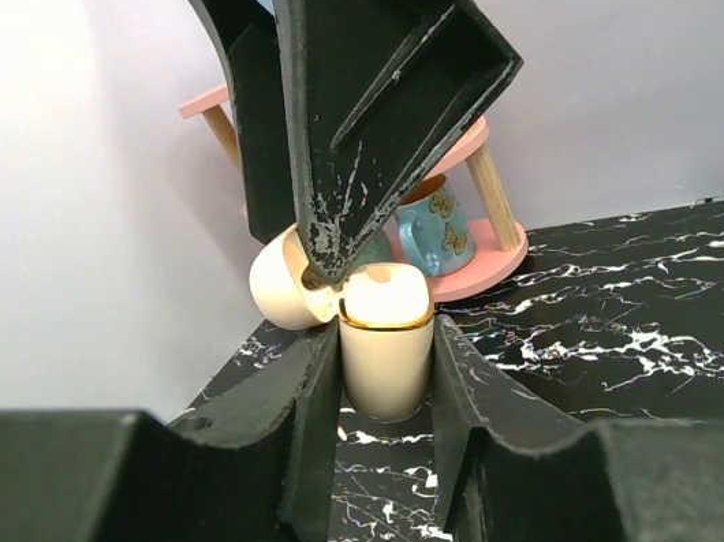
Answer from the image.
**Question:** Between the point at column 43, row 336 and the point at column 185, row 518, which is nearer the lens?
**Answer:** point at column 185, row 518

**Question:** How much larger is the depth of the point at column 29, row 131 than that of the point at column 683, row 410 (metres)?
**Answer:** 0.24

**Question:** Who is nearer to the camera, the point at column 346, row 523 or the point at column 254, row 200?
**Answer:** point at column 254, row 200

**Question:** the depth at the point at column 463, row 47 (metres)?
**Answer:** 0.14

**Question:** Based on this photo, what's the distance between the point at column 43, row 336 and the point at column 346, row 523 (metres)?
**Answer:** 0.43

